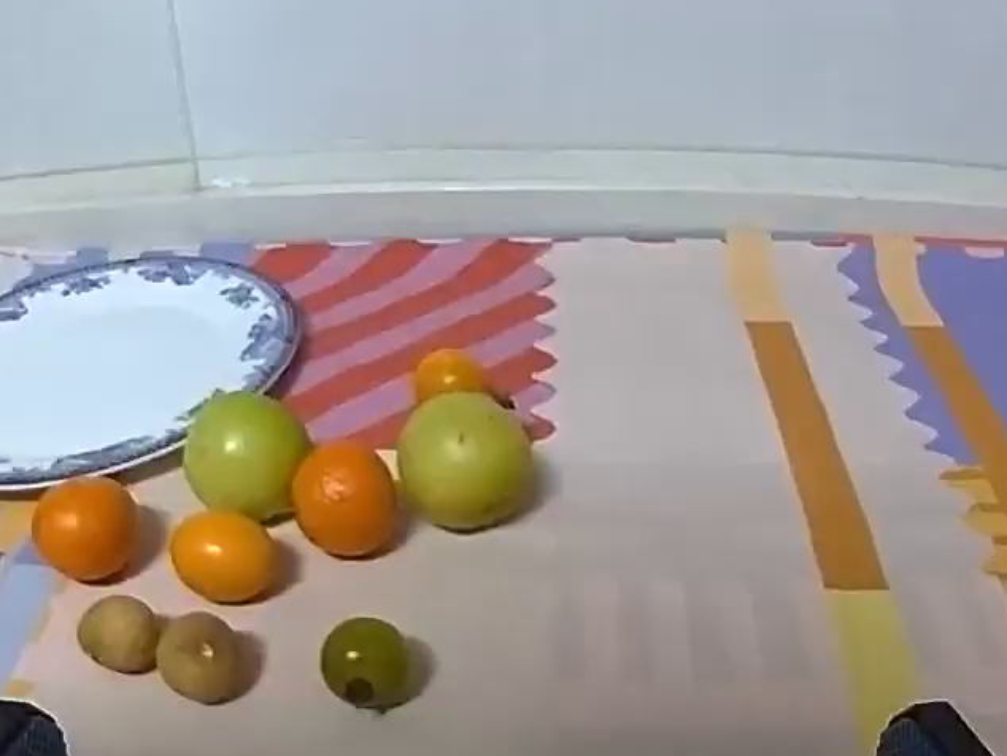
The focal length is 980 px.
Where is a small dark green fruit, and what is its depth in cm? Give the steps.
Location: (364, 663)
Opposite edges: (323, 645), (416, 682)
Size in the image = sqrt((416 - 323)^2 + (682 - 645)^2) = 100 px
Actual size: about 3.0 cm
Depth = focal length * actual size / size in the image = 980 * 3.0 / 100 = 29.4 cm
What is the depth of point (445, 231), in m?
0.56
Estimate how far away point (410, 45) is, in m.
0.51
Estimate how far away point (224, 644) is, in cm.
29.4
